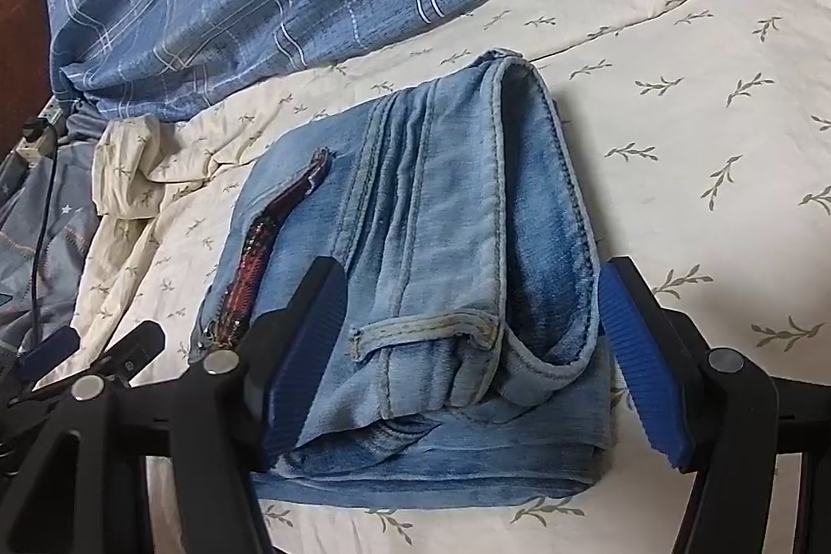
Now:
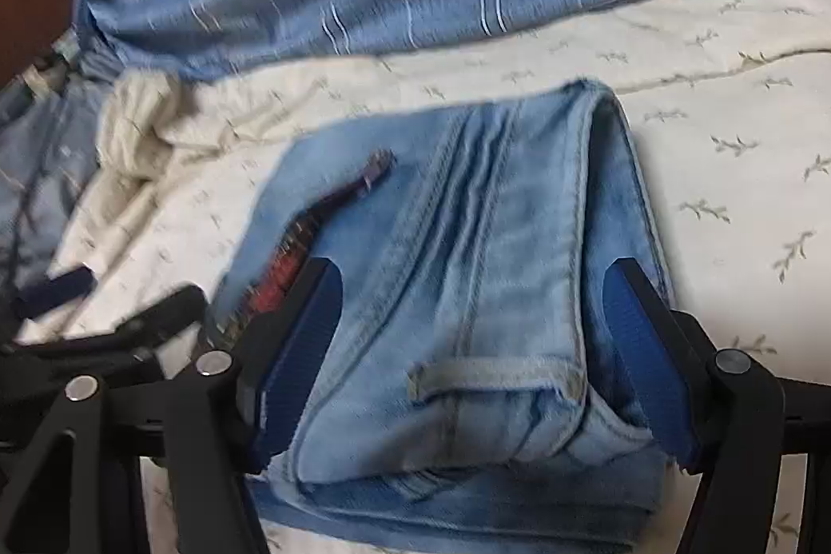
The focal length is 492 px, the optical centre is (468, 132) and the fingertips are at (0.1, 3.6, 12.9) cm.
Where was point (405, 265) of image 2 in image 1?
[349, 246]
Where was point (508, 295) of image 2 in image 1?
[439, 259]
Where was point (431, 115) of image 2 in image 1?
[362, 110]
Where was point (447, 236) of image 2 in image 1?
[383, 215]
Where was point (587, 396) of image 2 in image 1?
[504, 339]
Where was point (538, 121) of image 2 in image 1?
[453, 97]
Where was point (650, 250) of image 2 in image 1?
[569, 198]
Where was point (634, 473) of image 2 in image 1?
[573, 412]
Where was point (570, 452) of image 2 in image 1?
[501, 395]
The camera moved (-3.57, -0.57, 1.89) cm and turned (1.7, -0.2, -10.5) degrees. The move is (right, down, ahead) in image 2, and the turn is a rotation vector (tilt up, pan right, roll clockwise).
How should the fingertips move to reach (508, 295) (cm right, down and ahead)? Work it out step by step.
Same point in image 1: (439, 259)
Lens distortion: small
With the camera's turn undone = (439, 259) rotated by (-1.7, 0.2, 10.5) degrees = (416, 267)
Disparity in x = 416 - 508 = -92 px
Pixels from centre = 416 - 468 = -52 px
Depth = (focal length · move right - pixels from centre · move ahead) / disparity = (492 · (-3.57) - (-52) · 1.89) / (-92) = (-1756.44 - (-98.28)) / (-92) = -1658.16 / (-92) = 18.0 cm
Right of the camera ≈ 1.5 cm
Down from the camera ≈ 6.2 cm
Offset = (right, down, depth) - fingertips = (1.5, 6.2, 18.0) - (0.1, 3.6, 12.9) = (1.4, 2.6, 5.1) cm
Between the fingers? no
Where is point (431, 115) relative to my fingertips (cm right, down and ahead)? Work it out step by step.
Same point in image 1: (362, 110)
Lens distortion: small
With the camera's turn undone = (362, 110) rotated by (-1.7, 0.2, 10.5) degrees = (368, 106)
Disparity in x = 368 - 431 = -63 px
Pixels from centre = 368 - 468 = -100 px
Depth = (focal length · move right - pixels from centre · move ahead) / disparity = (492 · (-3.57) - (-100) · 1.89) / (-63) = (-1756.44 - (-189)) / (-63) = -1567.44 / (-63) = 24.9 cm
Right of the camera = (x - centre x) · depth / focal length = (431 - 468) · 24.9 / 492 = -1.9 cm
Down from the camera = (y - centre y) · depth / focal length = (115 - 132) · 24.9 / 492 = -0.9 cm
Offset = (right, down, depth) - fingertips = (-1.9, -0.9, 24.9) - (0.1, 3.6, 12.9) = (-2.0, -4.5, 12.0) cm
Between the fingers? no
